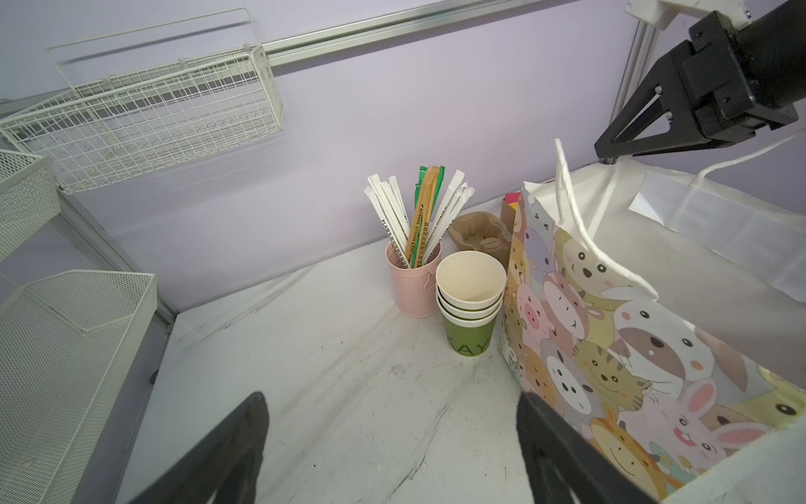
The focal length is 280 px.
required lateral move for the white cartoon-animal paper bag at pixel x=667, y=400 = Right
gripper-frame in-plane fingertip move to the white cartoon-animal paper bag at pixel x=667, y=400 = 6.6 inches right, 2.6 inches down
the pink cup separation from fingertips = 14.1 inches
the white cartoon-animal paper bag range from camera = 6.8 inches
